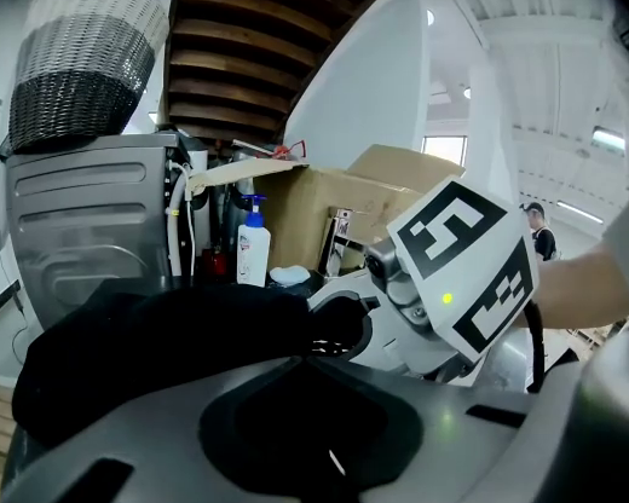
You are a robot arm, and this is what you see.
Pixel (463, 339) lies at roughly 6.1 centimetres from the camera.
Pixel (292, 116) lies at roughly 199.0 centimetres from the camera.
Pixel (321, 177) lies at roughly 39.3 centimetres from the camera.
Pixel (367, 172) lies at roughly 93.8 centimetres from the camera.
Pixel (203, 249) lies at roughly 84.6 centimetres from the camera.
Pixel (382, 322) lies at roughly 11.6 centimetres from the camera.
